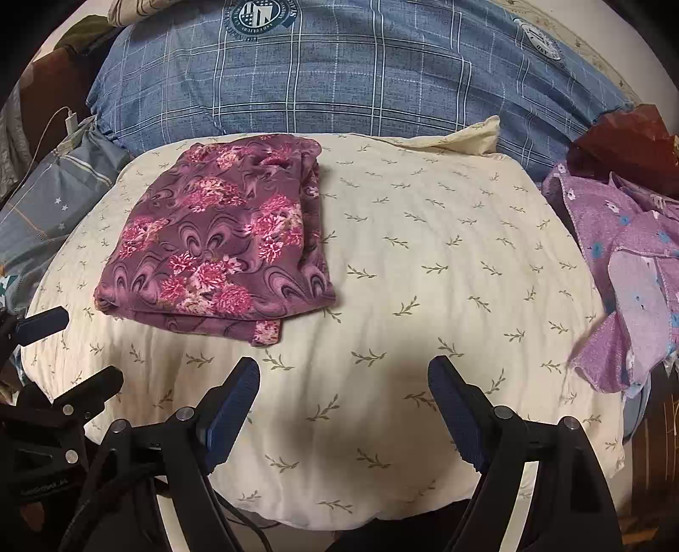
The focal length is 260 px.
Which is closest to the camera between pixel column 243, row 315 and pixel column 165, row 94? pixel column 243, row 315
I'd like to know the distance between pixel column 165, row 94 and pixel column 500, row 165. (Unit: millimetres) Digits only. 778
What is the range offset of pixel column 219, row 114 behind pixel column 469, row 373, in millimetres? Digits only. 235
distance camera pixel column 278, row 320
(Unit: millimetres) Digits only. 216
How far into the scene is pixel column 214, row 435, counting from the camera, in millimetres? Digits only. 66
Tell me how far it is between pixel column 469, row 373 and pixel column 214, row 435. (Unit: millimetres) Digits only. 204
